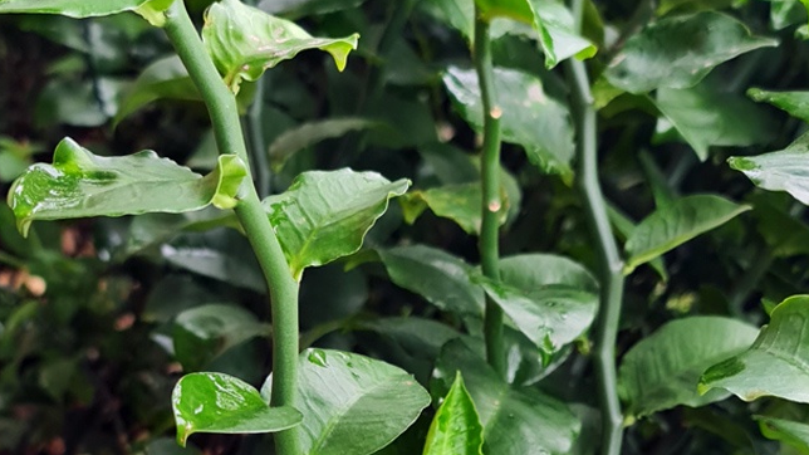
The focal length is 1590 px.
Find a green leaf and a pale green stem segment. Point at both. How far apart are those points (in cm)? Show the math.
Green leaf: pixel (119, 185), depth ≈ 45.7 cm
Pale green stem segment: pixel (266, 263), depth ≈ 47.4 cm
Offset in the image plane ≈ 4.6 cm
Depth offset = 47.4 − 45.7 = 1.7 cm
Distance = √(offset in the image plane² + depth offset²) = √(4.6² + 1.7²) = 4.9 cm
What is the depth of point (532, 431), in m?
0.55
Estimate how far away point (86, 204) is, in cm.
44.5
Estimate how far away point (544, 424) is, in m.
0.56
